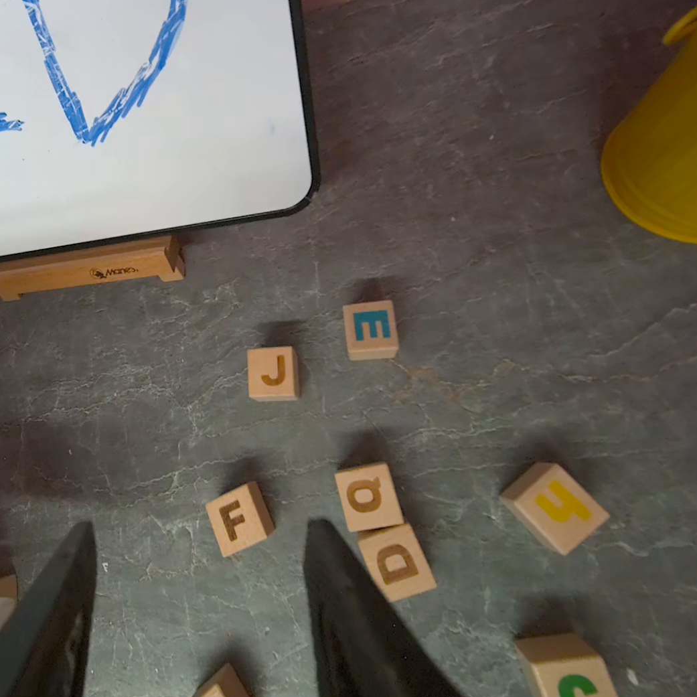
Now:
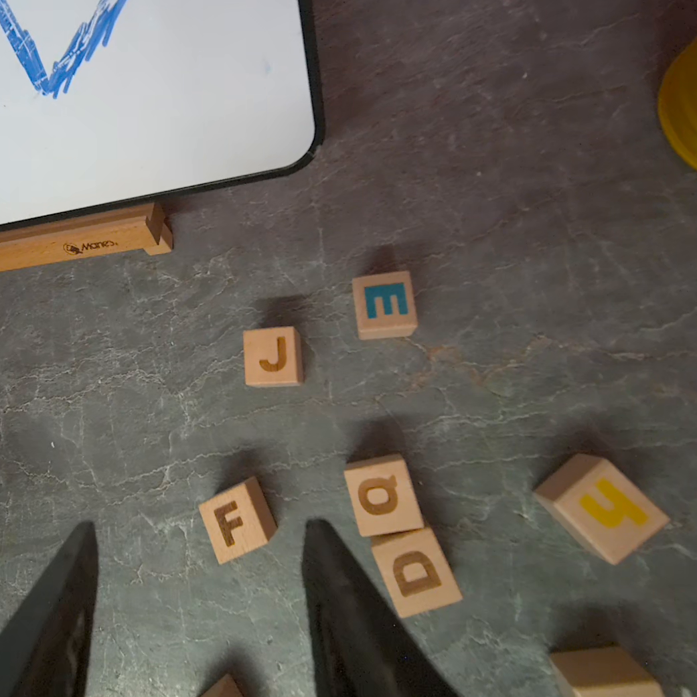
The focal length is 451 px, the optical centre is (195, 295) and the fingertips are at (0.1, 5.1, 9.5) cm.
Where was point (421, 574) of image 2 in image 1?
[401, 565]
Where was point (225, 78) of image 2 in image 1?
[237, 135]
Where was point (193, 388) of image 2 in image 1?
[200, 401]
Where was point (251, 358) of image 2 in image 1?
[254, 374]
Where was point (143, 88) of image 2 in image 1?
[168, 140]
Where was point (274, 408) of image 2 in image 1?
[273, 420]
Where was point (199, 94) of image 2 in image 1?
[215, 147]
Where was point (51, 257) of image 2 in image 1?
[76, 281]
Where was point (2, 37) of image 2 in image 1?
[53, 96]
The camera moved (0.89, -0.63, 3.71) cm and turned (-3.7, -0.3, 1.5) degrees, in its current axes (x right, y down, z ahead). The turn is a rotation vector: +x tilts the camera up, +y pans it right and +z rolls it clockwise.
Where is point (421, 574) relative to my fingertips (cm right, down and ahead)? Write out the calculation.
Match in image 1: (401, 565)
Lens distortion: small
Corrected for the turn = (401, 565) rotated by (3.7, 0.3, -1.5) degrees = (403, 522)
Parallax in y = 522 - 574 = -52 px
Pixels from centre = 522 - 295 = 227 px
Depth = (focal length * move down - pixels from centre * move ahead) / parallax = (451 * (-0.63) - 227 * 3.71) / (-52) = (-284.13 - 842.17) / (-52) = -1126.3 / (-52) = 21.7 cm
Right of the camera: about 10.9 cm
Down from the camera: about 12.6 cm
From the fingertips = (right, down, depth) - fingertips = (10.9, 12.6, 21.7) - (0.1, 5.1, 9.5) = (10.8, 7.5, 12.2) cm
Would closing now pinch that exact spot? no
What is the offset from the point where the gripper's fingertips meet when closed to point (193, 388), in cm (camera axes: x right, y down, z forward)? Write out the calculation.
Match in image 1: (200, 401)
Lens distortion: small, but non-square pixels can throw off triangulation
Estimated depth: about 29.5 cm
Right of the camera: about -0.2 cm
Down from the camera: about 5.6 cm
From the fingertips = (right, down, depth) - fingertips = (-0.2, 5.6, 29.5) - (0.1, 5.1, 9.5) = (-0.3, 0.5, 20.0) cm
Would closing now pinch that exact spot? no
